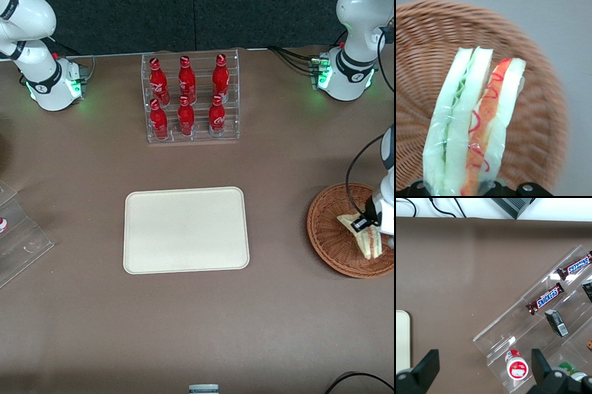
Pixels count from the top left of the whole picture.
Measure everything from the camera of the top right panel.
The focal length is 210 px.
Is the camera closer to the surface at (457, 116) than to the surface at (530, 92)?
yep
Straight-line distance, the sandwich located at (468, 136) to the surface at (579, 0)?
0.254 m
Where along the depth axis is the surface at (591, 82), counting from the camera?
0.297 m
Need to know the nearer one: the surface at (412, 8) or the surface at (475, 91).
the surface at (475, 91)
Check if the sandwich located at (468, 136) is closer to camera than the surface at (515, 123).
yep
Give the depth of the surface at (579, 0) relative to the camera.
0.282 m
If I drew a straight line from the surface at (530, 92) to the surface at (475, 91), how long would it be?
0.144 m
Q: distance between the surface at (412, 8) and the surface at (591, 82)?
0.242 m
